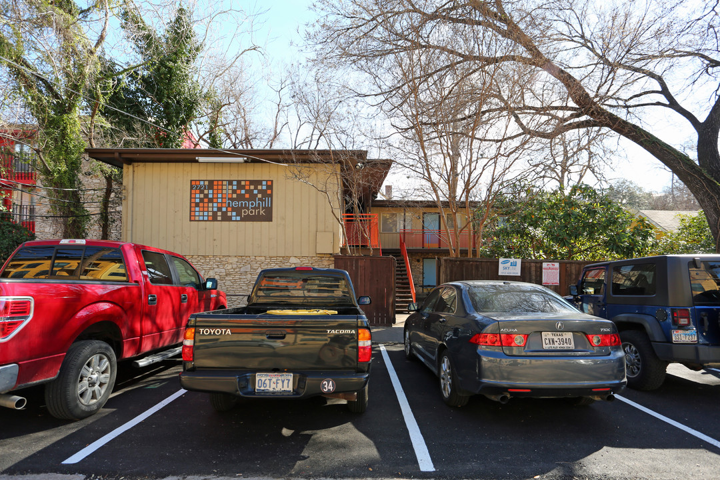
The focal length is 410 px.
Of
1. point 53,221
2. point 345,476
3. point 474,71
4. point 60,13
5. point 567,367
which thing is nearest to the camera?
point 345,476

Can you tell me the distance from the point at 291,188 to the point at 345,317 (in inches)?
437

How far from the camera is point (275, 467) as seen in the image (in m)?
3.44

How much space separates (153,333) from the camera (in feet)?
18.9

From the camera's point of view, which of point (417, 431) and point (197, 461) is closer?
point (197, 461)

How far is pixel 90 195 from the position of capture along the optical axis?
57.3ft

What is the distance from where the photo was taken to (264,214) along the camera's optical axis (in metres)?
14.5

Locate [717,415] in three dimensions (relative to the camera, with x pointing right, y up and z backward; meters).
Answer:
(4.16, -2.04, -4.82)

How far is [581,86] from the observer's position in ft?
37.3

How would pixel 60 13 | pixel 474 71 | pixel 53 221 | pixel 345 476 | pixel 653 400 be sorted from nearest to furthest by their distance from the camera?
pixel 345 476 → pixel 653 400 → pixel 474 71 → pixel 60 13 → pixel 53 221

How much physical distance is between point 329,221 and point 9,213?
11.8 meters

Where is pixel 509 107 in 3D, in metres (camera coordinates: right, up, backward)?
(3.87, 3.46, -10.78)

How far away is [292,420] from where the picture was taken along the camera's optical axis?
175 inches

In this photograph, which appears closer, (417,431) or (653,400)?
(417,431)

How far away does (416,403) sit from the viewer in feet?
16.9

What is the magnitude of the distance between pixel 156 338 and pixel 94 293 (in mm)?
1567

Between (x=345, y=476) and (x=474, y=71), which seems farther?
(x=474, y=71)

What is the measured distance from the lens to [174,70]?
17875 millimetres

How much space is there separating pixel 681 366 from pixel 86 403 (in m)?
9.19

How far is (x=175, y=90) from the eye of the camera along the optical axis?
1827 cm

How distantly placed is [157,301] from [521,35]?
10.5m

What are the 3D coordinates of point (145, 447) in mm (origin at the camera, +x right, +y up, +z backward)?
(-1960, -1893, -3779)

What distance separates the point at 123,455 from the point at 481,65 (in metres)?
10.9
